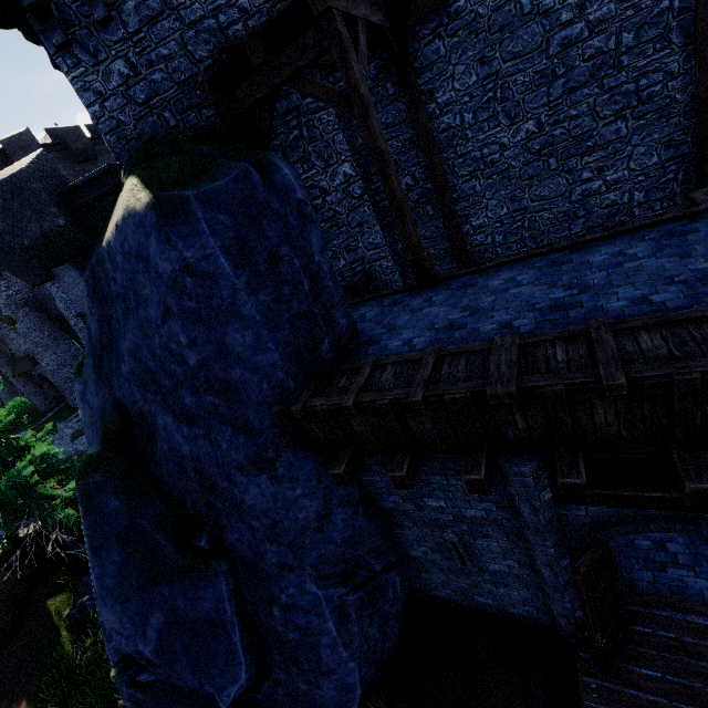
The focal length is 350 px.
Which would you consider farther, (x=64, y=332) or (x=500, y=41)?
(x=64, y=332)

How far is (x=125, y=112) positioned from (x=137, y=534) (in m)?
8.90

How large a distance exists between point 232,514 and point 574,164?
34.1 ft

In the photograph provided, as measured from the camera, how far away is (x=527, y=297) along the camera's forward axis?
5.36 metres

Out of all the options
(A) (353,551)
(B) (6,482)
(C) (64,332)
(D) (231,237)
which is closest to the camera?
(D) (231,237)

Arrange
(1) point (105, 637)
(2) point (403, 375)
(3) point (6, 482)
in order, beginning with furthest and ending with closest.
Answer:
(3) point (6, 482) > (1) point (105, 637) > (2) point (403, 375)

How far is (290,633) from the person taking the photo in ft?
21.7

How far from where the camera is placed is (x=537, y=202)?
28.8 feet

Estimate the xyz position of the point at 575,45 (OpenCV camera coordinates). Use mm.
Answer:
(4396, -6106, 7016)

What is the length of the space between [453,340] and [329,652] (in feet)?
20.3

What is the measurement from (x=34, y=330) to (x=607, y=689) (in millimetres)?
45382

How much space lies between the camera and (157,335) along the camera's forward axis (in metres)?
6.37

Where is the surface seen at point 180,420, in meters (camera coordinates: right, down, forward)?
(-3.20, 1.24, 6.54)

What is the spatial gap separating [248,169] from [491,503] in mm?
6530

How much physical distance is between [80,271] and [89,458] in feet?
15.4

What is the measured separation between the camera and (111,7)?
23.2 feet

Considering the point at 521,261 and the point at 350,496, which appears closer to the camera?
the point at 350,496

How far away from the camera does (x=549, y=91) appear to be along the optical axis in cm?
754

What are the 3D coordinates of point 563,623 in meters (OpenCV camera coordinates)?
(3.50, 4.49, 5.90)

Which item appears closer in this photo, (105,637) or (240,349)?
(240,349)

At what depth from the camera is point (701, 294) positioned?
383 cm

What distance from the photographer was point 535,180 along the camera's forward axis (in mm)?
8523

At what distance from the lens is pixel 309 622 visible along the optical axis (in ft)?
21.4
